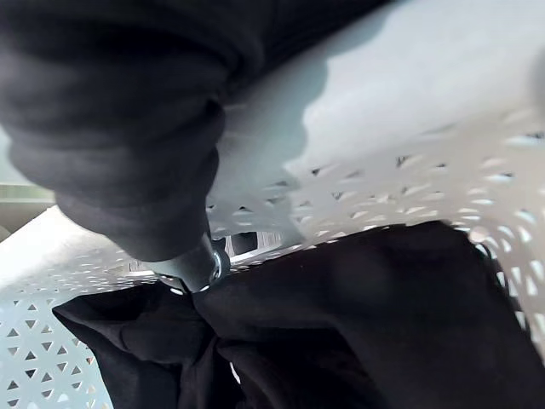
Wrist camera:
Out of the point at 207,207 and the point at 330,258, closest to the camera is the point at 207,207.
Out of the point at 116,257 and the point at 105,269, closest to the camera is the point at 116,257.
Out of the point at 500,284 and the point at 125,354, closest to the camera is the point at 500,284.
The distance of the point at 116,257 from the point at 207,207 is about 2.5 in.
As the crow flies, the point at 500,284 to the point at 125,354 is 9.8 in.
